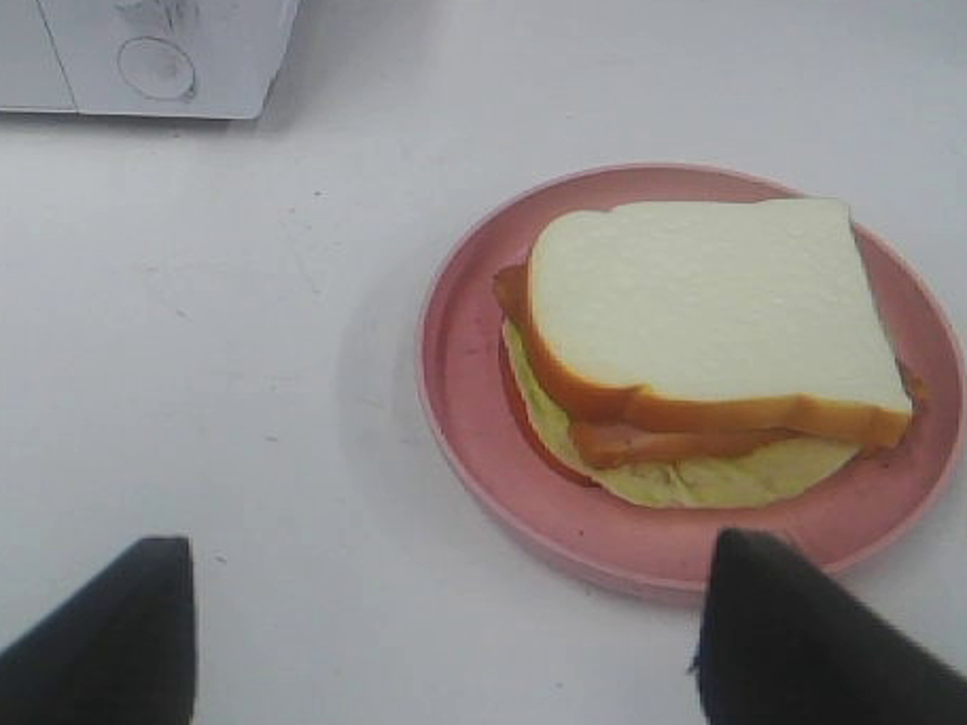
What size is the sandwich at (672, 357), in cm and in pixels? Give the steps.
True size ~ 14.1 cm
Endpoints: (505, 377), (884, 332)
Size in pixels = sqrt((884 - 505)**2 + (377 - 332)**2) = 382 px
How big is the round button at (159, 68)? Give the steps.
True size ~ 3.5 cm
Endpoints: (119, 68), (191, 68)
Size in pixels = 191 - 119 = 72 px
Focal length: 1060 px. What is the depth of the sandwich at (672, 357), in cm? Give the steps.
Distance from the camera = focal length * true size / size in pixels = 1060 * 14.1 / 382 = 39.1 cm
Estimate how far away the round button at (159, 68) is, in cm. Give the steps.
Distance from the camera = focal length * true size / size in pixels = 1060 * 3.5 / 72 = 51.5 cm
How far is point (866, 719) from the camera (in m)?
0.08
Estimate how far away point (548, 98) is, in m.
0.56
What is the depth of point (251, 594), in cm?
38.3
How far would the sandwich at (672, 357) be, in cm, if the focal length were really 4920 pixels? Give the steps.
Distance from the camera = focal length * true size / size in pixels = 4920 * 14.1 / 382 = 181.6 cm
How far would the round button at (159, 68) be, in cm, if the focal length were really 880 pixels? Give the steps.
Distance from the camera = focal length * true size / size in pixels = 880 * 3.5 / 72 = 42.8 cm
